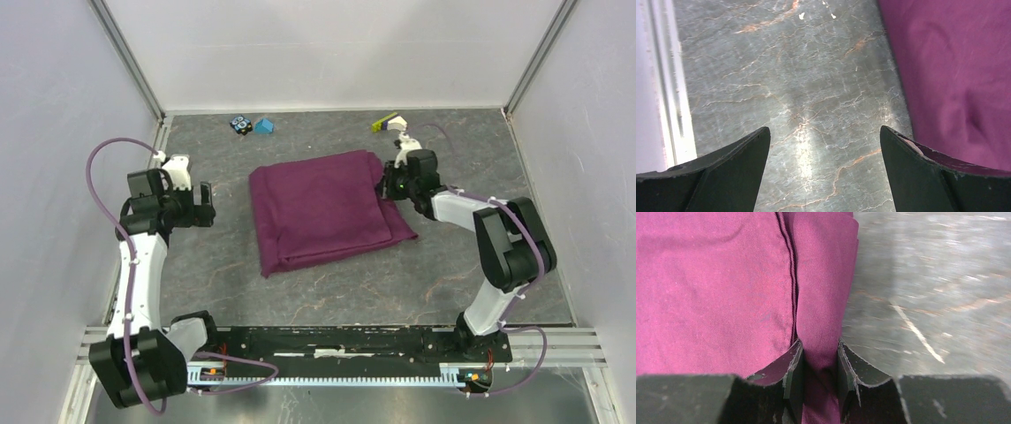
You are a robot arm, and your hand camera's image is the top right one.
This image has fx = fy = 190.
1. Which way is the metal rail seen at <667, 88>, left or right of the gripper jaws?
left
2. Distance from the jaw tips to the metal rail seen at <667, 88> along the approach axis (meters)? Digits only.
0.146
